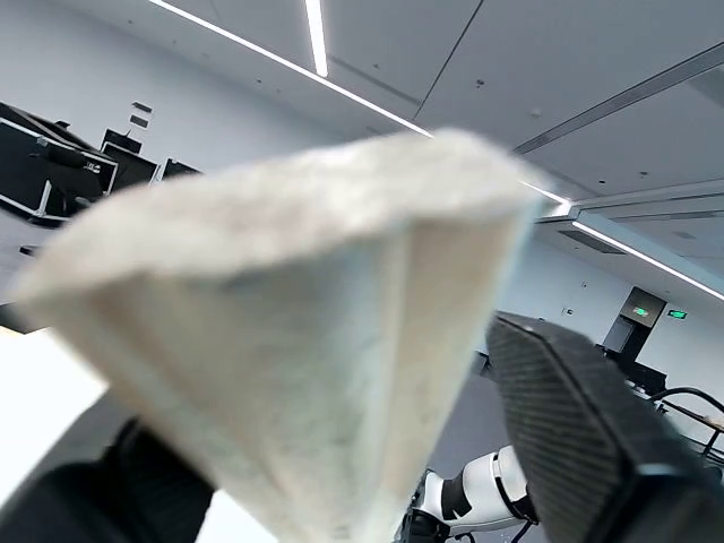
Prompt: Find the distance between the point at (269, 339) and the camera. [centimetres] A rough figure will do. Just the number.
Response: 4

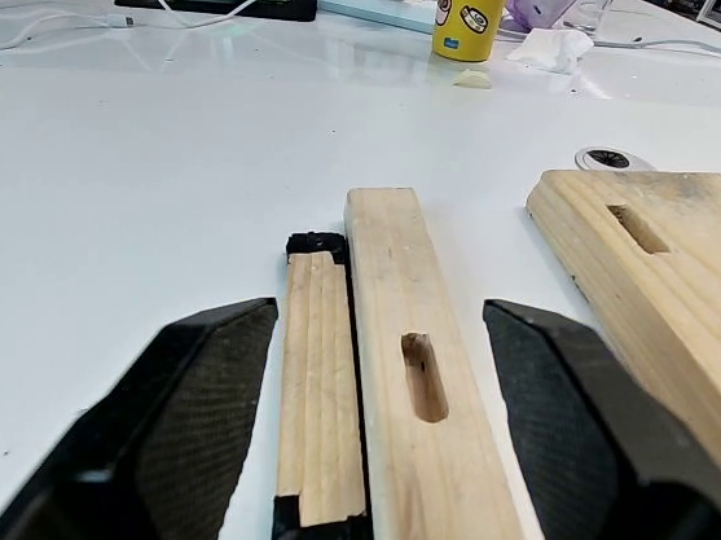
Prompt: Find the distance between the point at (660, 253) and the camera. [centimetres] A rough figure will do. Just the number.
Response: 17

